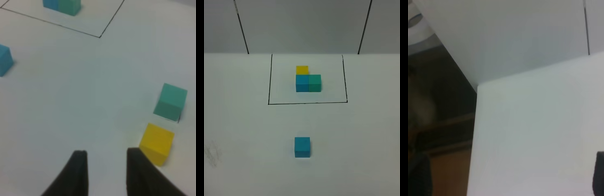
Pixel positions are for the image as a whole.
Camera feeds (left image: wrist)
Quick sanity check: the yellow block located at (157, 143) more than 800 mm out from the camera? no
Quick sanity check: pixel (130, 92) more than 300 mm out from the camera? yes
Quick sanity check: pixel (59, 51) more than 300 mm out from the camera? yes
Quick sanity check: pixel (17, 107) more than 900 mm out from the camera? no
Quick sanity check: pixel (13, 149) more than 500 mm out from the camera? no
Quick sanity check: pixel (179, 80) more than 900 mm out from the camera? no
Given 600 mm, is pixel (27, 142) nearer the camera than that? yes
